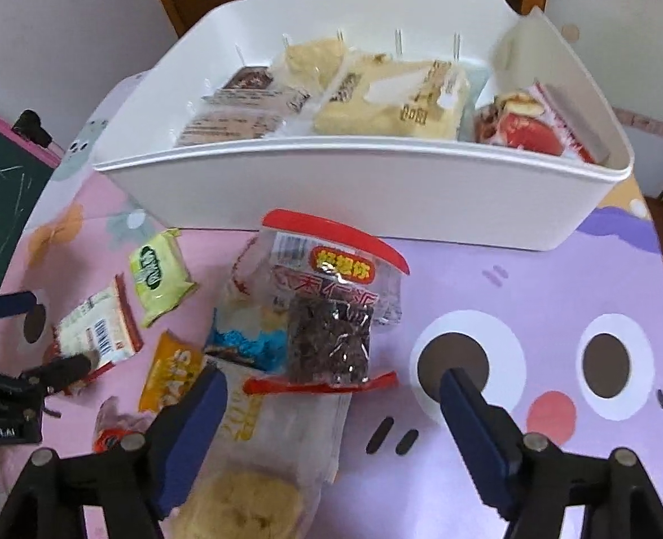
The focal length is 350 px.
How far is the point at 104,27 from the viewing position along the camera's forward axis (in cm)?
78.6

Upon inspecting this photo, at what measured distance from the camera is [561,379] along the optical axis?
0.509ft

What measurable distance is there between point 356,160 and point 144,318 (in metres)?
0.167

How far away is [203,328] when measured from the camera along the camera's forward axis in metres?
0.206

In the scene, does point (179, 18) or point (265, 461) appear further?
point (179, 18)

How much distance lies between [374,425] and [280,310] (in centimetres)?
7.7

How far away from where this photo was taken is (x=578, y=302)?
0.172 meters

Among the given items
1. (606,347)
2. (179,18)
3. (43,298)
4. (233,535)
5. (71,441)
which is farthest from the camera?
(179,18)

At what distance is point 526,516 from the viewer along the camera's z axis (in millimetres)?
47

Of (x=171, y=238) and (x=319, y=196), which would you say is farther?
(x=171, y=238)

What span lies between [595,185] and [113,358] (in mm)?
296

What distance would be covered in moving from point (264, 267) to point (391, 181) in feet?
0.275

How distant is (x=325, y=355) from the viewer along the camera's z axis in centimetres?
15.5

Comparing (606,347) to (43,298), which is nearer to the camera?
(606,347)

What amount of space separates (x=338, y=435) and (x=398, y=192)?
0.124m

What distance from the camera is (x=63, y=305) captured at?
23.9 centimetres

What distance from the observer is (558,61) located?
0.174m

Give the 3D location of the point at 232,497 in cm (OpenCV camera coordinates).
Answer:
(-4.7, 10.7, 13.2)

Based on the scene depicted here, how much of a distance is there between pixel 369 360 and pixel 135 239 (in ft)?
0.692

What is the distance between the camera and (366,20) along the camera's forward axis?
275 millimetres

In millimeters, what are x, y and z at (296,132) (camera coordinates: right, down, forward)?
(-23, -88, 210)

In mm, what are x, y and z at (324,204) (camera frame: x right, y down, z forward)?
(-4, -35, 184)

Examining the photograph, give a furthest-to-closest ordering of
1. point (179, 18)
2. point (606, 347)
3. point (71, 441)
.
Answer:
point (179, 18) > point (71, 441) > point (606, 347)
